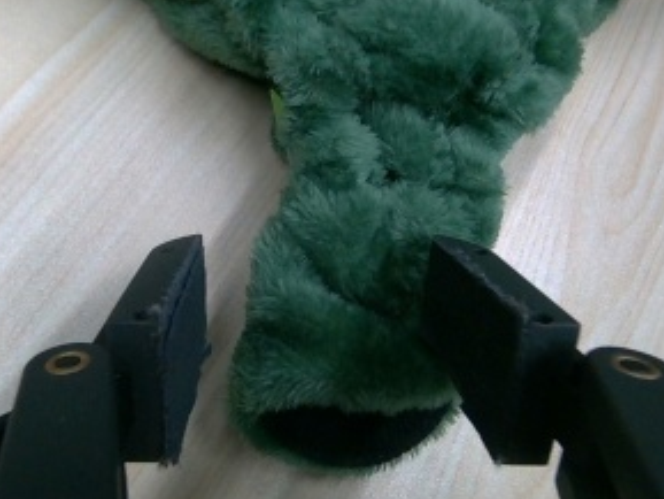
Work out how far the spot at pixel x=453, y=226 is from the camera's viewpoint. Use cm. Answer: 10.4 cm
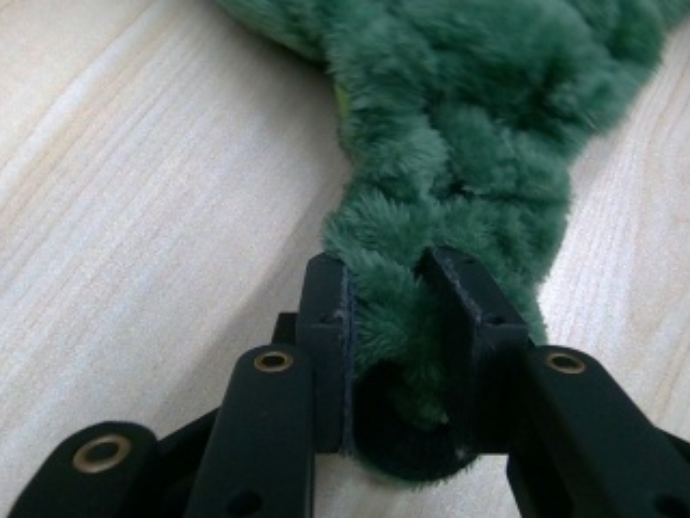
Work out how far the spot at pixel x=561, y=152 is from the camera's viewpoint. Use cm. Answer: 9.7 cm
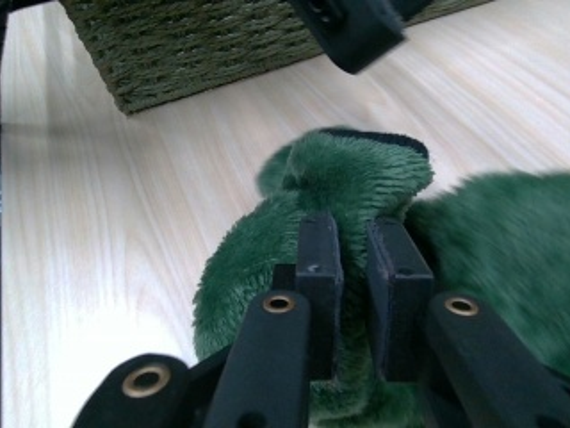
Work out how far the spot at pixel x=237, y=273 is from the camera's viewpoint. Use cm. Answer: 11.5 cm
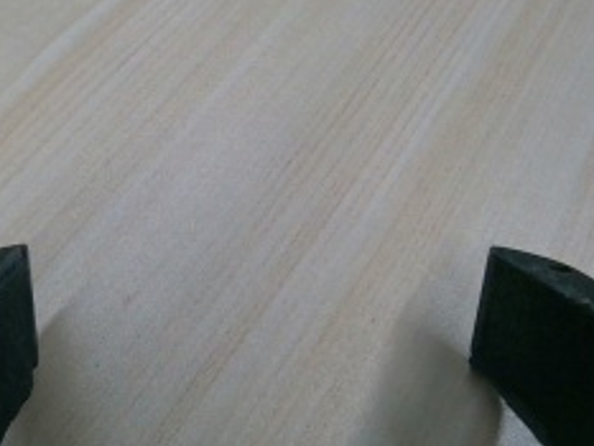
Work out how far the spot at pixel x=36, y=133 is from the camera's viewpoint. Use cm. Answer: 12.0 cm
